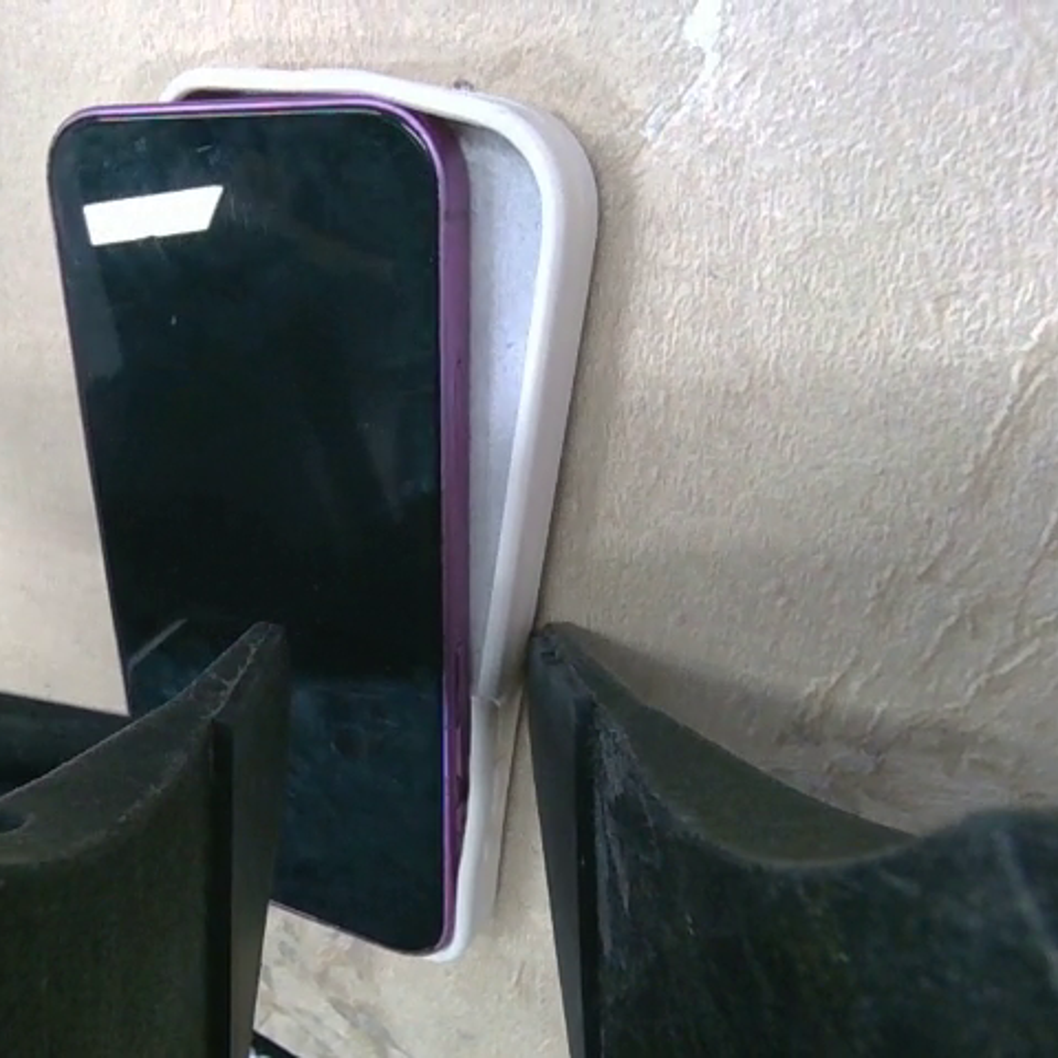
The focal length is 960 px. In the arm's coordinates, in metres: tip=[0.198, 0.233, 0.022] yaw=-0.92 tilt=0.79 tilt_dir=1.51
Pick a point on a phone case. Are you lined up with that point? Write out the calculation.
Phone case: at (527, 164)
Spot straight below the gripper: (412, 640)
Gap right in the image ≈ 0.014 m
Gap up in the image ≈ 0.070 m
Image right, in the arm's axes = (cos(yaw), sin(yaw)) = (cos(-0.92), sin(-0.92)) = (0.606, -0.796)
Image up, in the arm's axes = (-sin(yaw), cos(yaw)) = (0.796, 0.606)
Move = gap right × image right + gap up × image up = 0.014 × (0.606, -0.796) + 0.070 × (0.796, 0.606) = (0.064, 0.031) m
Goal = tip + move = (0.198, 0.233) + (0.064, 0.031) = (0.262, 0.264) m
Length of the move = √(0.064² + 0.031²) = 0.071 m
Lined up (within 0.02 m)? 0.071 ≥ 0.02, so no
